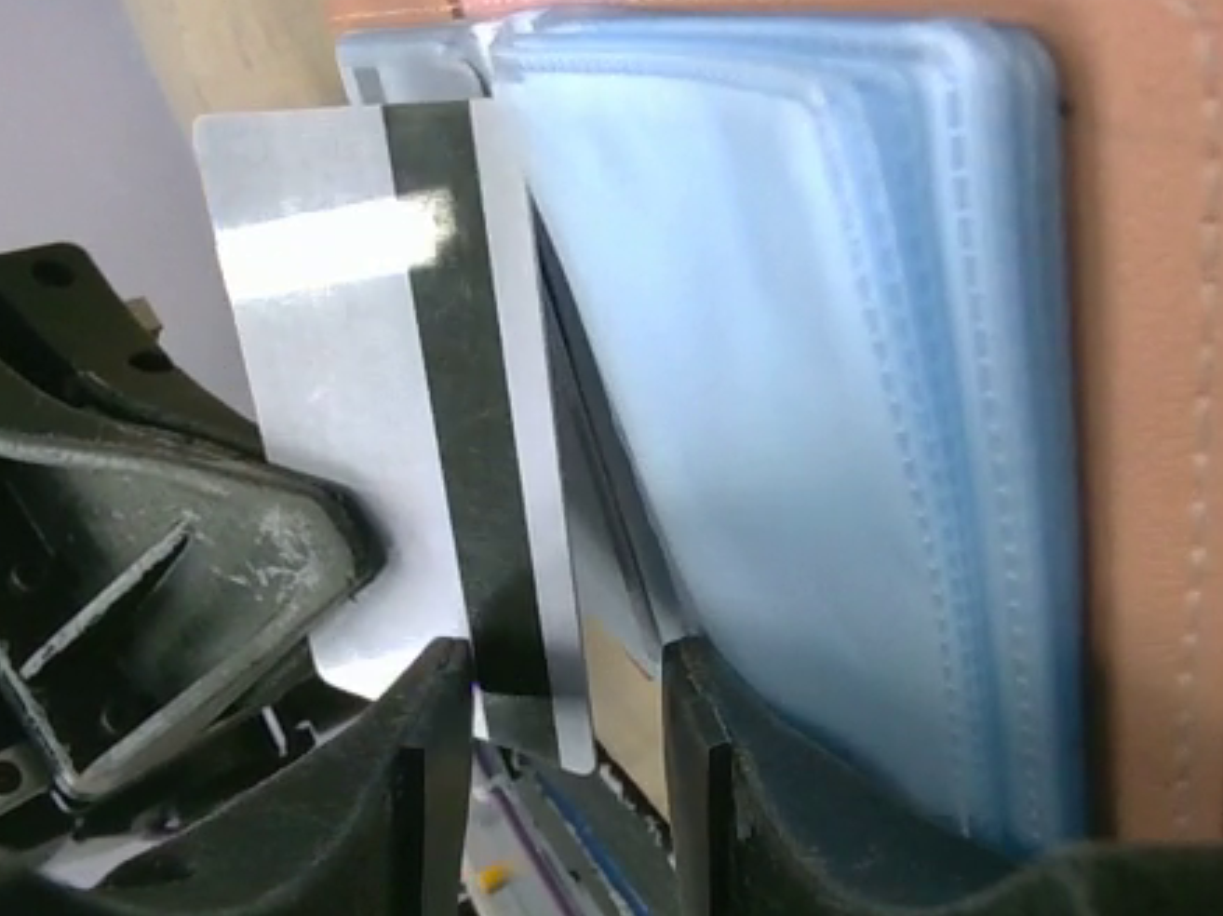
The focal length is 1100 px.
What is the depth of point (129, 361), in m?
0.202
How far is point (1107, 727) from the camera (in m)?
0.077
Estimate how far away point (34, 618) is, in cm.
18.9
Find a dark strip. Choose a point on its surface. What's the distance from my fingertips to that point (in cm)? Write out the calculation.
Where the fingertips would meet: pixel (568, 656), depth ≈ 15.0 cm
Dark strip: pixel (431, 141), depth ≈ 12.1 cm
Forward = object depth − fingertip depth = 12.1 − 15.0 = -2.9 cm
Right of the fingertips ≈ -1.5 cm
Down from the fingertips ≈ -6.0 cm
Total distance = √(forward² + right² + down²) = √((-2.9)² + (-1.5)² + (-6.0)²) = 6.8 cm
